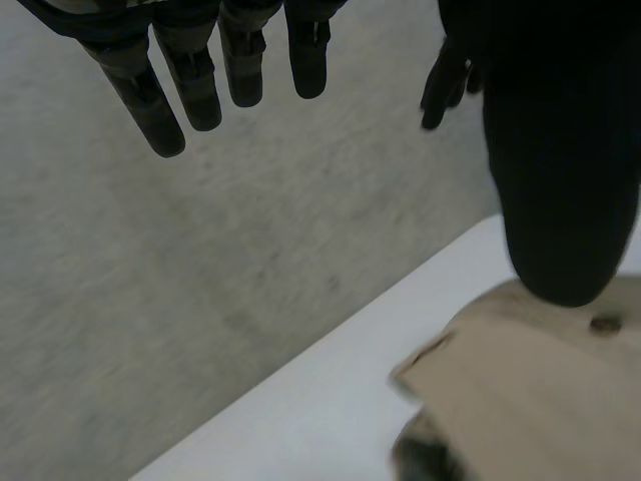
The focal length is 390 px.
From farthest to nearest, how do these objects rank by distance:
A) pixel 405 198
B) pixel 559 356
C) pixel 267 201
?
pixel 405 198 → pixel 267 201 → pixel 559 356

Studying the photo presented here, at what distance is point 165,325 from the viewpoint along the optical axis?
589 mm

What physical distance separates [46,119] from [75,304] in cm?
26.2

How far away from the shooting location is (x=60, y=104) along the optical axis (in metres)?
0.556

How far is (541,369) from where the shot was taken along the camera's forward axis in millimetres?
224

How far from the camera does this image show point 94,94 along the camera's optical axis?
0.577 meters

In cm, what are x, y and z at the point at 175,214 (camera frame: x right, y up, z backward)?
(-22.7, 4.5, -61.2)

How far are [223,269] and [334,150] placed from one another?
0.309m

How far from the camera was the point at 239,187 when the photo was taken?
26.12 inches

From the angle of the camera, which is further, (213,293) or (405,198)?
(405,198)

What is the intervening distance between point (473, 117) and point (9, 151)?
2.983 ft

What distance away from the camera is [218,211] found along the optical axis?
64.3 centimetres

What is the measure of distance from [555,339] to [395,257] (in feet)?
1.838

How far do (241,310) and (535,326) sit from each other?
1.570 feet

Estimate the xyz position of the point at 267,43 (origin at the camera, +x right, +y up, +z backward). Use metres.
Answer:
(-0.098, 0.367, -0.716)

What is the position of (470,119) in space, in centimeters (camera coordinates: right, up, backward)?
(35.7, 29.8, -94.0)

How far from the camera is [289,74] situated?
0.727 metres

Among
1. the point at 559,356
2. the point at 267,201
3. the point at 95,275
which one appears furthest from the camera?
the point at 267,201

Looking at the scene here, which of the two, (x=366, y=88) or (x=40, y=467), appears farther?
(x=366, y=88)

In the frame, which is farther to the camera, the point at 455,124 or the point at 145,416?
the point at 455,124

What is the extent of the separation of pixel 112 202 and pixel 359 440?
1.530ft

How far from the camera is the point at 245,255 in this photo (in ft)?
2.152

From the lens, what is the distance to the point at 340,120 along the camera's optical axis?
77.0cm
